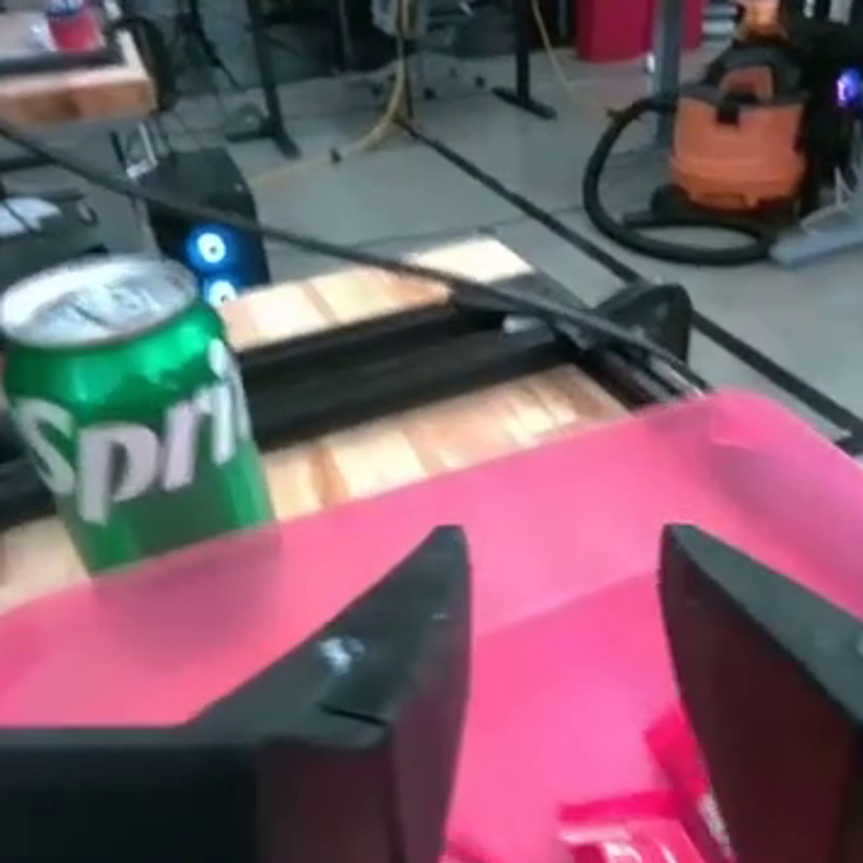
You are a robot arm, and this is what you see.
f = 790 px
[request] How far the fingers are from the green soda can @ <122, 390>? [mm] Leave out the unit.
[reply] 161
